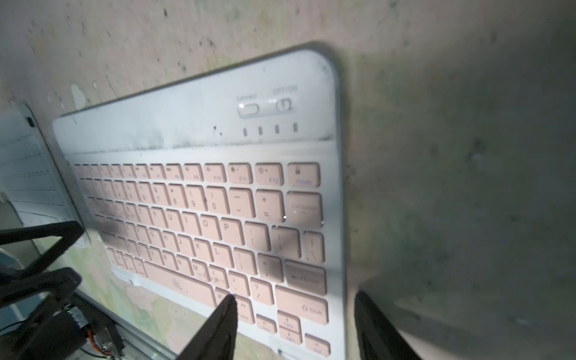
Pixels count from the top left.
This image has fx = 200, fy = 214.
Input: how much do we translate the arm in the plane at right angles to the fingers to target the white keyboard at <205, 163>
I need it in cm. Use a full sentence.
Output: Lining the jaws up with the white keyboard at <205, 163> requires a translation of 4.7 cm left and 5.0 cm up.
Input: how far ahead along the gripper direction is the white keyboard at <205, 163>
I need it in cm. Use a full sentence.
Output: The forward offset of the white keyboard at <205, 163> from the gripper's fingertips along the gripper's pointing direction is 4.0 cm.
